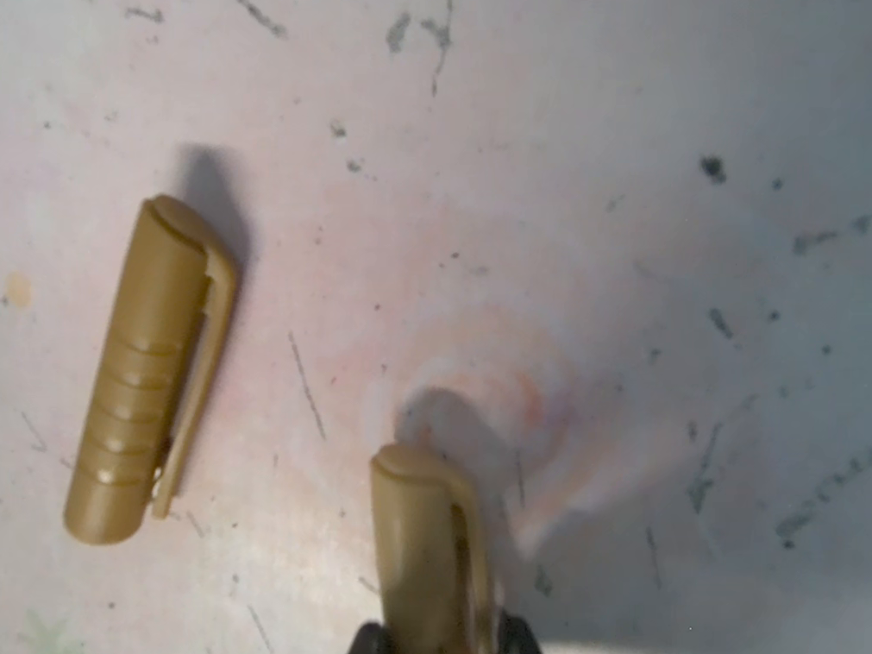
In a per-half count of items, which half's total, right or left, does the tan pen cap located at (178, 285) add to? left
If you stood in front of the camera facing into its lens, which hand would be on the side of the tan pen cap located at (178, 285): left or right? right
